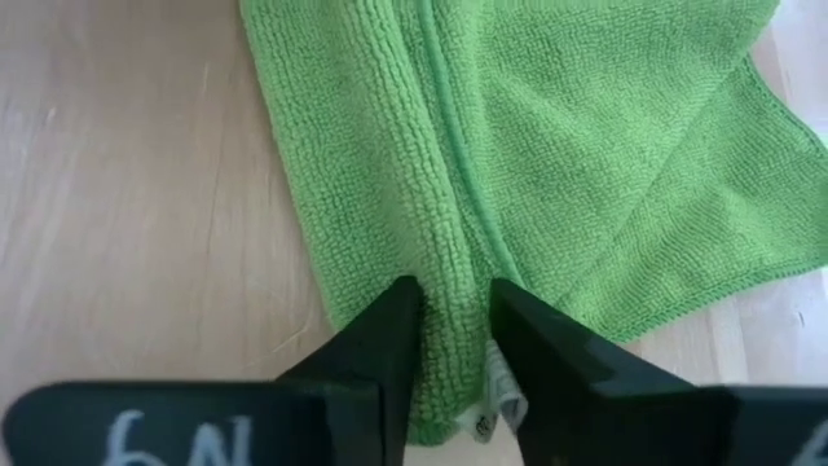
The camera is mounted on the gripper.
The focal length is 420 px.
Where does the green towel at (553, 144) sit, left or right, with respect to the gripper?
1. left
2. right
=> 2
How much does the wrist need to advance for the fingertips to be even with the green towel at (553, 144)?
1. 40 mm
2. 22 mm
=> 1
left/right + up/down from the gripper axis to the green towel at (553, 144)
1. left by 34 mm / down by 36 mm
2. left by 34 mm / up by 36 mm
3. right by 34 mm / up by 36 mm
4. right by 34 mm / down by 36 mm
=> 3
